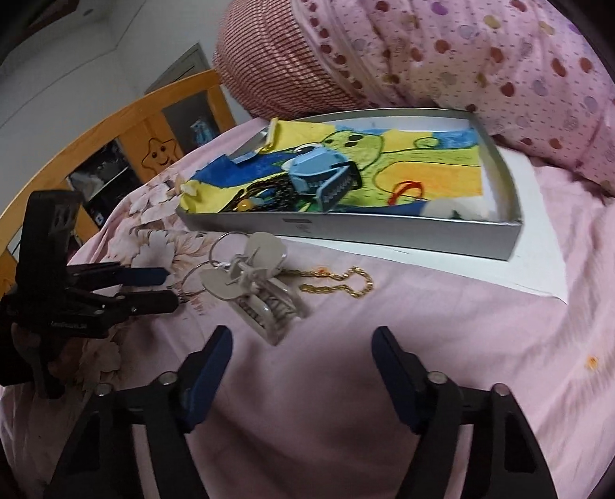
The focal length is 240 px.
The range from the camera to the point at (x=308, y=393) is 4.3 inches.
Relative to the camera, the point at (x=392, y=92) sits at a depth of 11.9 inches.
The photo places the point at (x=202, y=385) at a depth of 2.7 inches.
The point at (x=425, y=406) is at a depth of 2.3 inches.
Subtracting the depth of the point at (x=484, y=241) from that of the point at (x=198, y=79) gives 12.9 inches.
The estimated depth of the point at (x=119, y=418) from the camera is 1.9 inches.
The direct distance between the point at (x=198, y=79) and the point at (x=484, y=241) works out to 26.0 inches.
